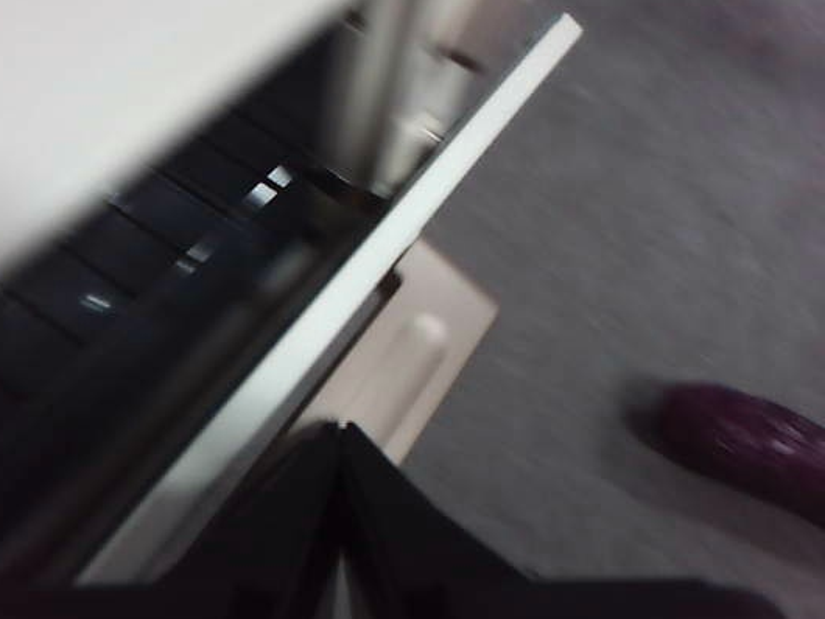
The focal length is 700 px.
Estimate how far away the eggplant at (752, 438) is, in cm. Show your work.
Actual span ≈ 4.2 cm
Endpoints: (732, 485), (769, 402)
Span in the image = sqrt((769 - 732)^2 + (485 - 402)^2) = 91 px
Distance = focal length * actual span / span in the image = 700 * 4.2 / 91 = 32.3 cm
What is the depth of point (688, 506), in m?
0.323
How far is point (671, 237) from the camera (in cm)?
39.9
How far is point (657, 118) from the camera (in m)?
0.446
